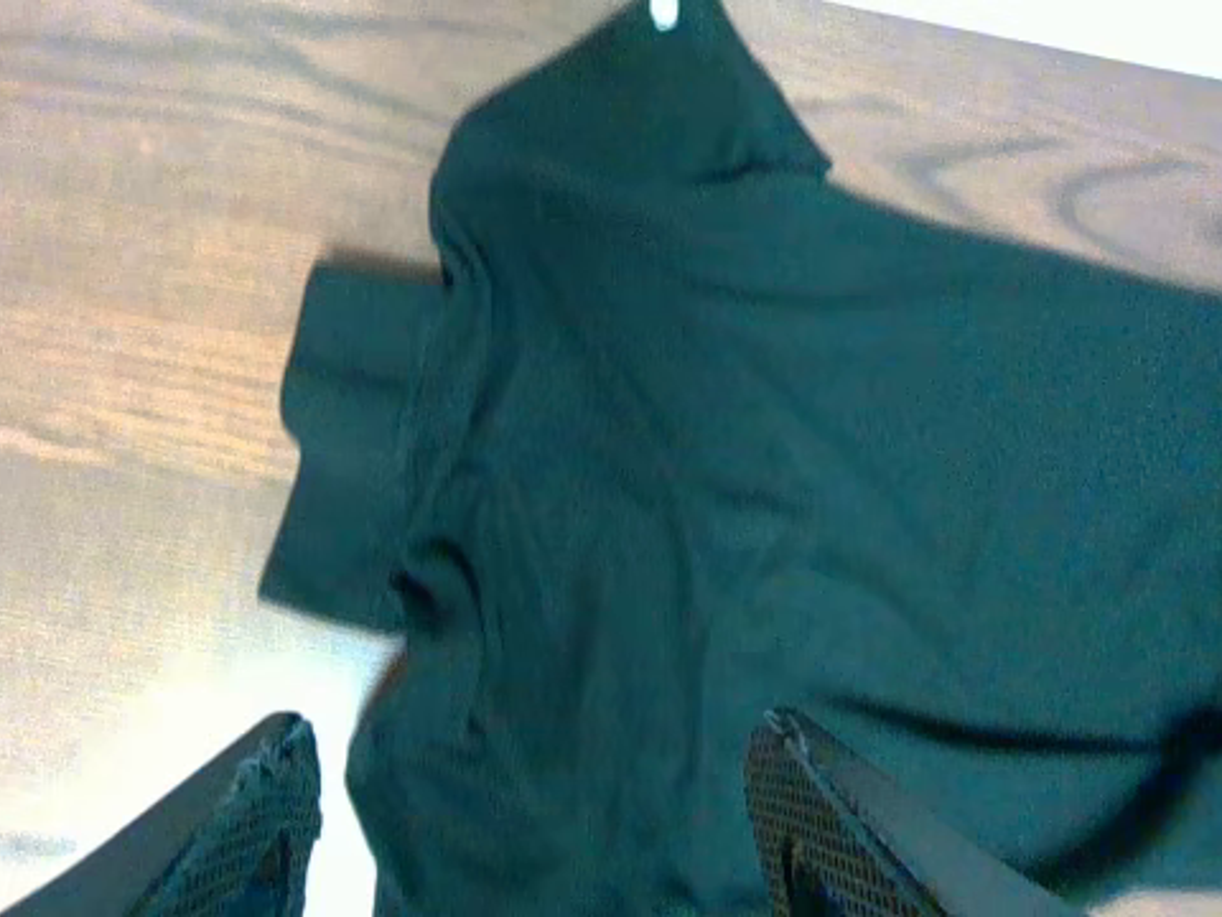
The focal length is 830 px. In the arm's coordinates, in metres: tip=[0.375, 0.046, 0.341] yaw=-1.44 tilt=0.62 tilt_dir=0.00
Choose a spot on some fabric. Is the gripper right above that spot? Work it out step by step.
Fabric: at (775, 447)
Going straight down, the gripper lands at: (470, 623)
Error right in the picture ≈ 0.169 m
Error up in the picture ≈ 0.098 m
Picture right, in the arm's axes = (cos(yaw), sin(yaw)) = (cos(-1.44), sin(-1.44)) = (0.130, -0.991)
Picture up, in the arm's axes = (-sin(yaw), cos(yaw)) = (0.991, 0.130)
Move = error right * picture right + error up * picture up = 0.169 * (0.130, -0.991) + 0.098 * (0.991, 0.130) = (0.119, -0.155) m
Target = tip + move = (0.375, 0.046) + (0.119, -0.155) = (0.494, -0.109) m
Length of the move = sqrt(0.119^2 + (-0.155)^2) = 0.195 m
Lined up (within 0.02 m)? 0.195 >= 0.02, so no
